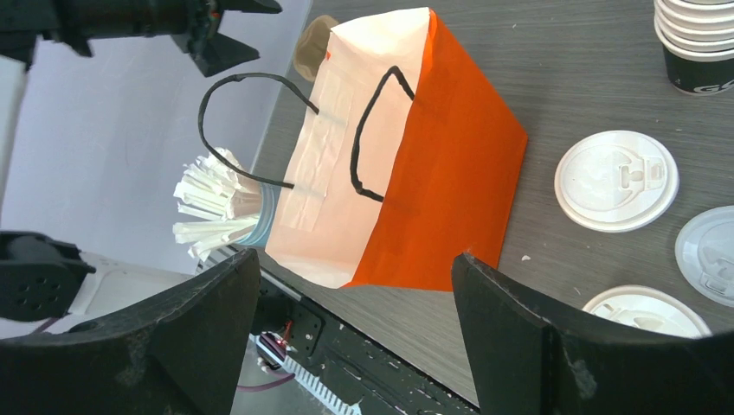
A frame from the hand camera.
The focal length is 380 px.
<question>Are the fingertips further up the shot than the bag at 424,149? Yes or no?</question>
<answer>no</answer>
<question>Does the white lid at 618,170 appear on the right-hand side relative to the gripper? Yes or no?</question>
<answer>yes</answer>
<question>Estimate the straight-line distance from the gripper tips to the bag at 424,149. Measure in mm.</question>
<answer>164 mm</answer>
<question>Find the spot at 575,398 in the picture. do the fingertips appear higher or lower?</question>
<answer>higher</answer>
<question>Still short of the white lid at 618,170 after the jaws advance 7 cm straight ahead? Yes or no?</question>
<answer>yes</answer>
